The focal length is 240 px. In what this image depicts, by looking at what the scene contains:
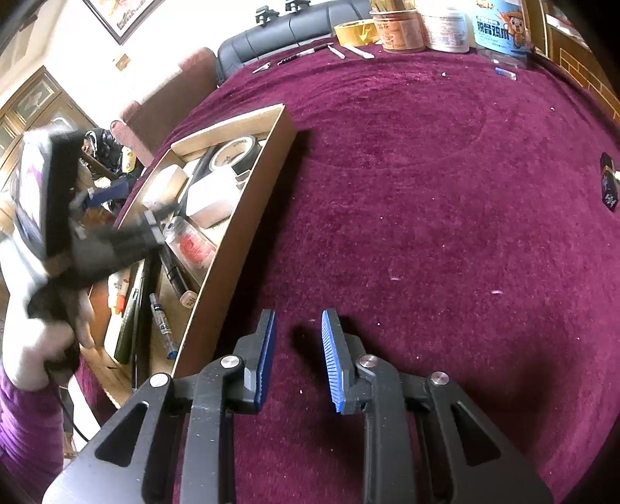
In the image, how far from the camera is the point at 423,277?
118mm

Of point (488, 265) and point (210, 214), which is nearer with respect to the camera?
point (488, 265)

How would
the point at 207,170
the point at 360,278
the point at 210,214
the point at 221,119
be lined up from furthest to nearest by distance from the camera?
the point at 221,119
the point at 207,170
the point at 210,214
the point at 360,278

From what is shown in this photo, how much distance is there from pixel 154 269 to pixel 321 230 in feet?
0.54

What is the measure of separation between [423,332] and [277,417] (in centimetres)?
9.1

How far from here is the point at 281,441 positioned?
0.10 metres

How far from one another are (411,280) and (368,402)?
77 millimetres

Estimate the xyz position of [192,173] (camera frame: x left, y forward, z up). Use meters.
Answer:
(0.124, 0.255, 0.097)

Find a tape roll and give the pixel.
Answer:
[355,30]

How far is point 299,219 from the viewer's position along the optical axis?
17.1cm

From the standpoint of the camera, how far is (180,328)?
0.17 meters

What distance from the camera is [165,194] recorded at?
0.826 feet

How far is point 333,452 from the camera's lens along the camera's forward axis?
0.09m

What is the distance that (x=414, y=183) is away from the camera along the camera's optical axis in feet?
0.48

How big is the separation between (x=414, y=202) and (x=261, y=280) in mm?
114

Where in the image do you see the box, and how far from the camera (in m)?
(248,216), 0.163 m

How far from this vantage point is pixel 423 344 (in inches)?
4.04

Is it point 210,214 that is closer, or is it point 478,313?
point 478,313

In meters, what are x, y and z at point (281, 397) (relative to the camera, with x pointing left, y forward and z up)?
(0.009, 0.117, -0.080)
